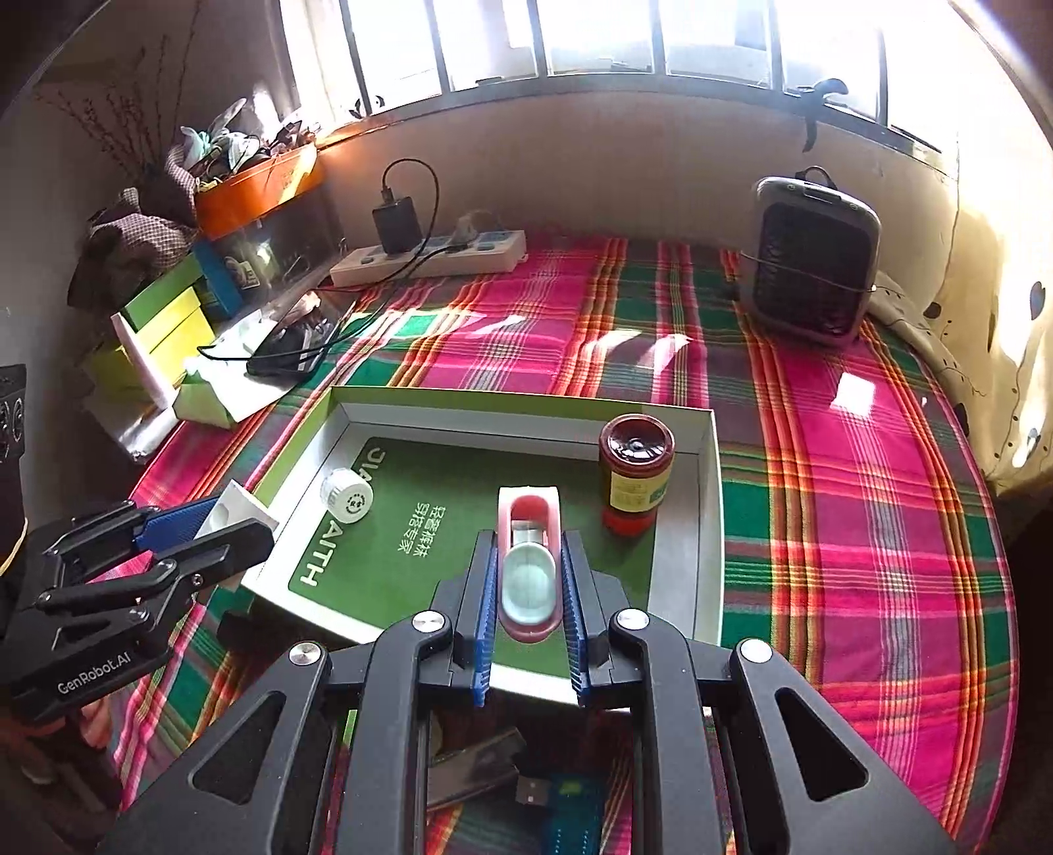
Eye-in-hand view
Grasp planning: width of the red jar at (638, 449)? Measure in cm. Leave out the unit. 2.7
